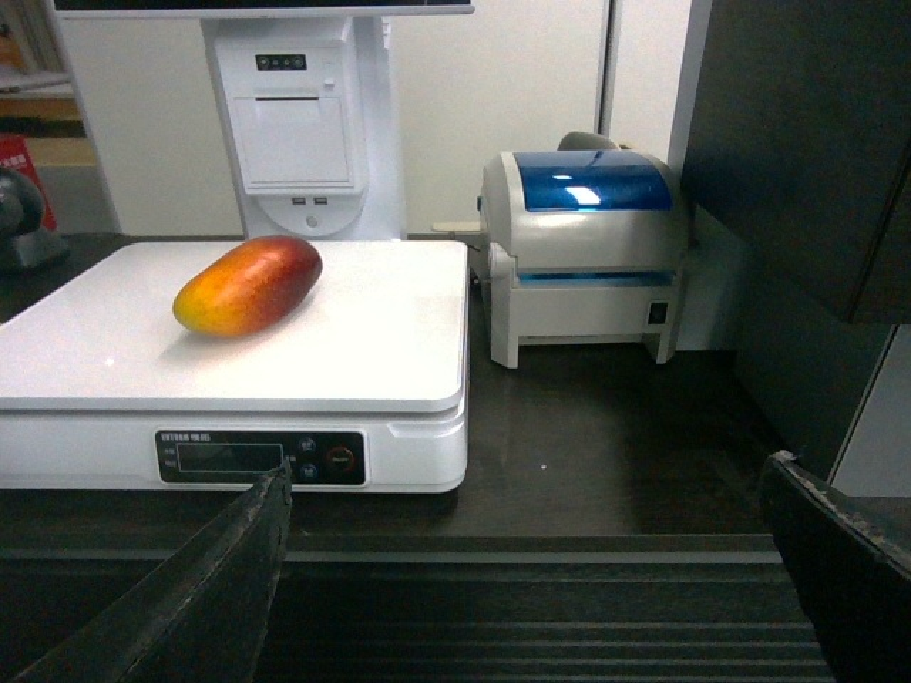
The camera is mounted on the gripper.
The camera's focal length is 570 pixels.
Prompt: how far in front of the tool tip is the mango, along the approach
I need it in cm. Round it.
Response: 29

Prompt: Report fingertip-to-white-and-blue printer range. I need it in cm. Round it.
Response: 41

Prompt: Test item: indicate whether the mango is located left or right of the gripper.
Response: left

